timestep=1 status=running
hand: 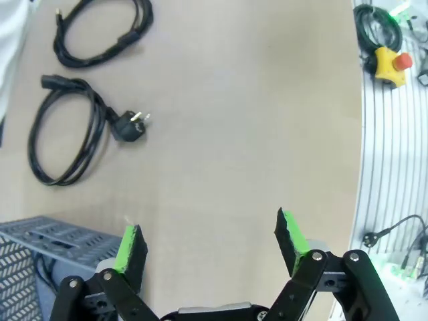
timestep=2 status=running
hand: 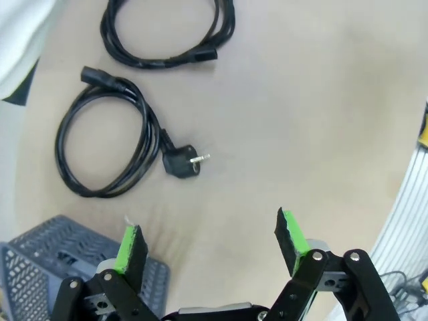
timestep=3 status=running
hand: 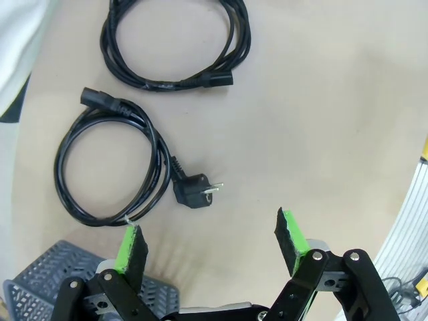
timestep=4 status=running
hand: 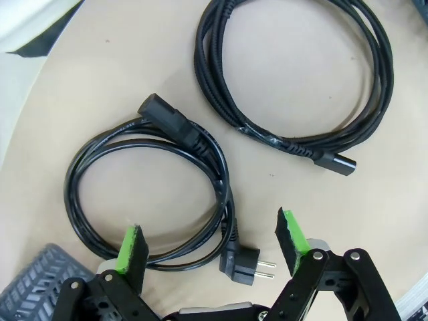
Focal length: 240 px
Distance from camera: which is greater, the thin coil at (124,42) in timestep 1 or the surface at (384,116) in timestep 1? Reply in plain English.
Between the thin coil at (124,42) in timestep 1 and the surface at (384,116) in timestep 1, the object deeper in the scene is the surface at (384,116) in timestep 1.
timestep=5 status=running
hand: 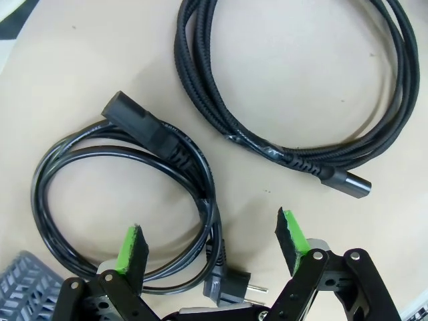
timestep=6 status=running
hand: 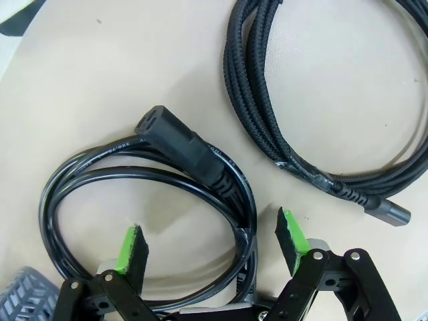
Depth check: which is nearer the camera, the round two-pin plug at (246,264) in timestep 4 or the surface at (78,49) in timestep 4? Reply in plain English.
In the depth comparison of the round two-pin plug at (246,264) in timestep 4 and the surface at (78,49) in timestep 4, the closer one is the surface at (78,49) in timestep 4.
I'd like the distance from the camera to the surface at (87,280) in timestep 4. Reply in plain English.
The estimated depth of the surface at (87,280) in timestep 4 from the camera is 23.1 centimeters.
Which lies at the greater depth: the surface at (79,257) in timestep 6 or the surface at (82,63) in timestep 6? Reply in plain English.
Comparing the surface at (79,257) in timestep 6 with the surface at (82,63) in timestep 6, the object at greater depth is the surface at (79,257) in timestep 6.
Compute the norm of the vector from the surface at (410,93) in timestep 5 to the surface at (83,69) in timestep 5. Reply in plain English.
Taking depth into account, the surface at (410,93) in timestep 5 and the surface at (83,69) in timestep 5 are 23.0 centimeters apart.
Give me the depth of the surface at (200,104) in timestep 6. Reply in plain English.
The distance from the camera to the surface at (200,104) in timestep 6 comes out to 12.8 centimeters.
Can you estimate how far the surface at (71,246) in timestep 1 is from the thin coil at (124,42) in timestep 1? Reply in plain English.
The actual distance between the thin coil at (124,42) in timestep 1 and the surface at (71,246) in timestep 1 is close to 27.0 centimeters.
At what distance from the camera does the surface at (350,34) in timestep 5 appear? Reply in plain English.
From where the picture was taken, the surface at (350,34) in timestep 5 is about 13.0 centimeters away.
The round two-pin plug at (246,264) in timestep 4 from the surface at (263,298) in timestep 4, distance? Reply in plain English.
Measured point to point, the round two-pin plug at (246,264) in timestep 4 and the surface at (263,298) in timestep 4 are 9.5 centimeters apart.
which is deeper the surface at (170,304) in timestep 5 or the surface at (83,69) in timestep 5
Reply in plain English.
Of the surface at (170,304) in timestep 5 and the surface at (83,69) in timestep 5, the one with the larger depth is the surface at (170,304) in timestep 5.
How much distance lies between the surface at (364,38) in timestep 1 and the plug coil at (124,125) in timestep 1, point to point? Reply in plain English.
Between the surface at (364,38) in timestep 1 and the plug coil at (124,125) in timestep 1, the distance is 55.5 centimeters.
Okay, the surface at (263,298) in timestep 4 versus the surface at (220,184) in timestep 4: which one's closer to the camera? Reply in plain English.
Checking the surface at (263,298) in timestep 4 against the surface at (220,184) in timestep 4, the one with less depth is the surface at (220,184) in timestep 4.
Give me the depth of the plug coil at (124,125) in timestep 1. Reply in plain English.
The range from the camera to the plug coil at (124,125) in timestep 1 is 28.6 centimeters.
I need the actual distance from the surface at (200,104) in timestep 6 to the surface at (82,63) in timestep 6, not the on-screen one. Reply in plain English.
The direct distance between the surface at (200,104) in timestep 6 and the surface at (82,63) in timestep 6 works out to 7.4 centimeters.
